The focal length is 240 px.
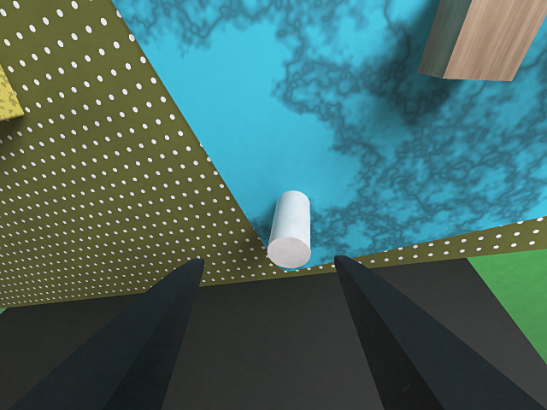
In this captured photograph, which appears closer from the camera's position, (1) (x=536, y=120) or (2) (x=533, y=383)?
(1) (x=536, y=120)

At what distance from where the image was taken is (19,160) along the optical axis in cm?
21.4

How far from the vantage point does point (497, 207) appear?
183 millimetres

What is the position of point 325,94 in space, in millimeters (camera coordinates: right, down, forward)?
(34, -72, 154)

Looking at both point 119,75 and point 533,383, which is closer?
point 119,75

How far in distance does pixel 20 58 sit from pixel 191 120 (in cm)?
12.3

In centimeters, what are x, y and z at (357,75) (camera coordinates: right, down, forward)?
(5.2, -8.0, 14.6)

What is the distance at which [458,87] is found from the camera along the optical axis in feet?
0.47

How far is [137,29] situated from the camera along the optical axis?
0.480 ft

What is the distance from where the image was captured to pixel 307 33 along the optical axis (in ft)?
0.45

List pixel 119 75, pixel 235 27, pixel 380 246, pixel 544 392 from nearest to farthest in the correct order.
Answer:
pixel 235 27, pixel 119 75, pixel 380 246, pixel 544 392

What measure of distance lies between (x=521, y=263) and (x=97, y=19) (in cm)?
195.7

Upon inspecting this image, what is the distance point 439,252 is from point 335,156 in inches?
5.37

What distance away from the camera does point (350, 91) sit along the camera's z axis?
151 millimetres

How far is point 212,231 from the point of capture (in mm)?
234

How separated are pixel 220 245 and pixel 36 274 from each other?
0.28 meters

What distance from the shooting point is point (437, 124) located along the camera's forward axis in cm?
15.5
